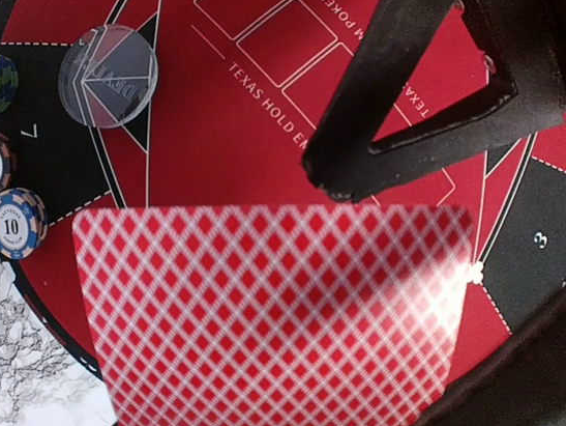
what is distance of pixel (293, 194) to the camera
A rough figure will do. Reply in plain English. The scene depth at pixel (293, 194) is 0.19 m.
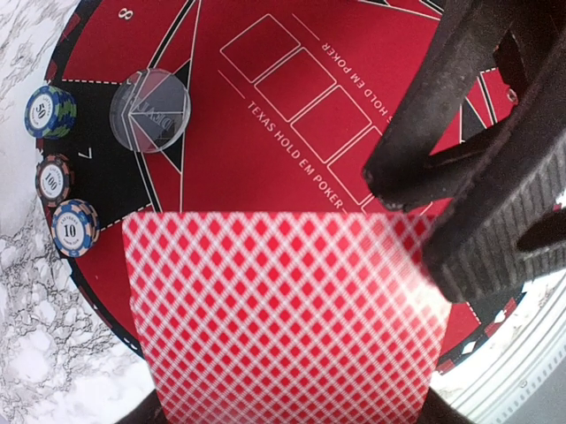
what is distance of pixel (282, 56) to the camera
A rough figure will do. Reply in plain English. The scene depth at pixel (282, 56) is 0.19 m.
